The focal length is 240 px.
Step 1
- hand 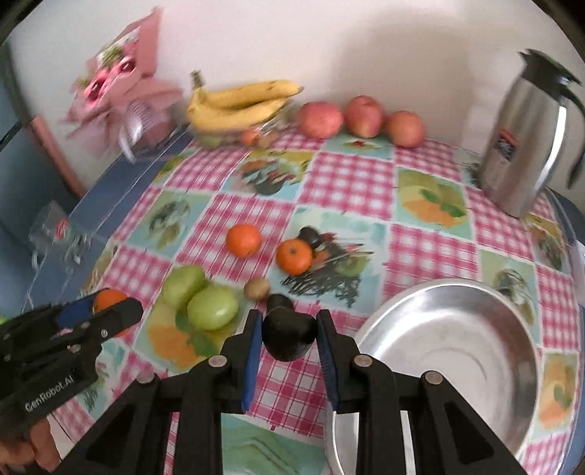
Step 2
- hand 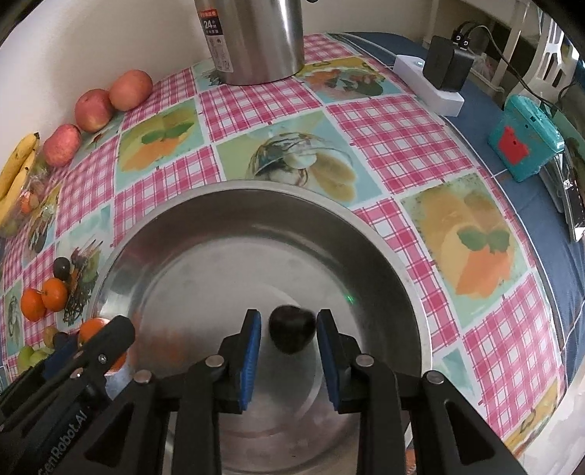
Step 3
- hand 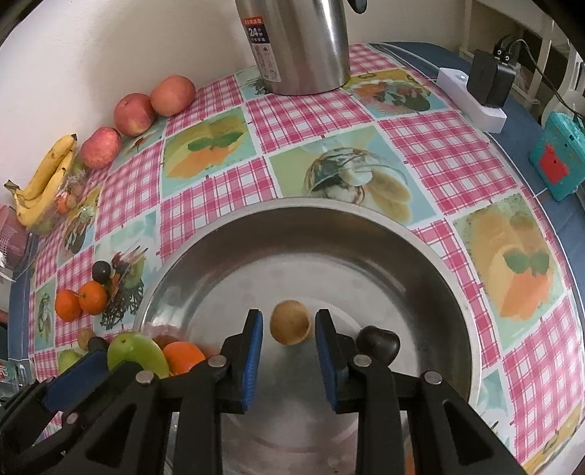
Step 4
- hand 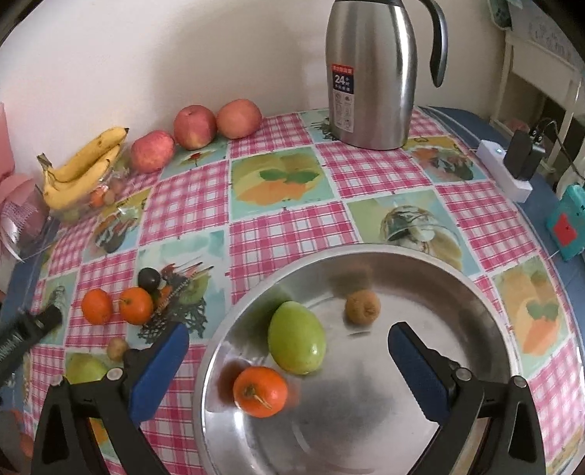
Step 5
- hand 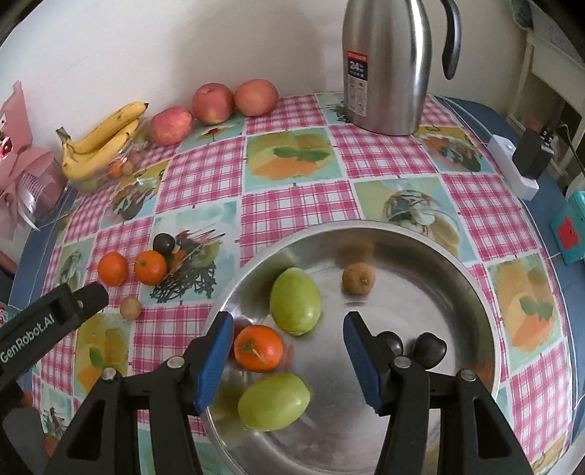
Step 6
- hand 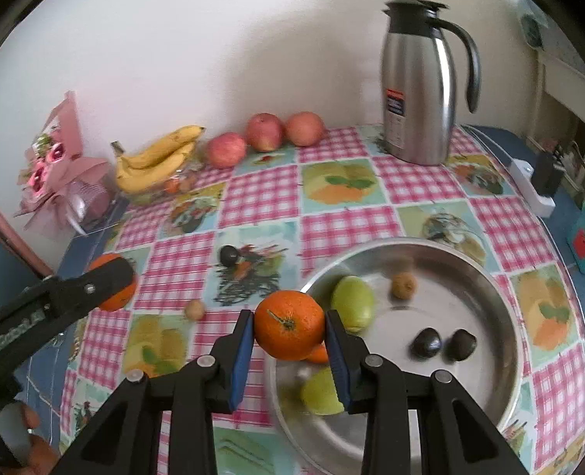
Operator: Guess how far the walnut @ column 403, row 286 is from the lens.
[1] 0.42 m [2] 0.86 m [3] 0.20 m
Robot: 3
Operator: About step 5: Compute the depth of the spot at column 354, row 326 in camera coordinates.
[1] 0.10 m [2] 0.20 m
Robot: 1
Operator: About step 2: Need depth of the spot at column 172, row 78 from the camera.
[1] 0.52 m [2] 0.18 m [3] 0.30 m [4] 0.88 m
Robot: 3
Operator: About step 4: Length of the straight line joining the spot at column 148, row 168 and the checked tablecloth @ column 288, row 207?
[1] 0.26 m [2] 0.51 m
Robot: 1
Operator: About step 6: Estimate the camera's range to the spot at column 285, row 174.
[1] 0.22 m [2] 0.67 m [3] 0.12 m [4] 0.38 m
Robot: 4
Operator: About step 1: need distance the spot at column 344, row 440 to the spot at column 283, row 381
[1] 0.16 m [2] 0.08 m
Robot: 2
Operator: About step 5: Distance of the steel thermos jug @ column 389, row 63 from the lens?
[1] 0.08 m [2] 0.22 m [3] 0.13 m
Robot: 2
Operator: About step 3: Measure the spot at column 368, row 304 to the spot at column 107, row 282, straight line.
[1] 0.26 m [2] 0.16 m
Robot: 1
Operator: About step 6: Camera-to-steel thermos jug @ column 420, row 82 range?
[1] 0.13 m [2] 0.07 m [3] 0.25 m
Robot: 3
